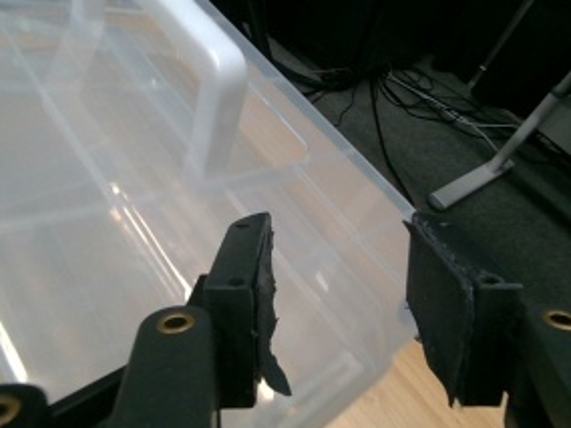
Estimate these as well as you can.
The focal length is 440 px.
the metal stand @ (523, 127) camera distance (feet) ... 4.8
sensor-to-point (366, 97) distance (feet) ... 5.8
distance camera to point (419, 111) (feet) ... 5.9
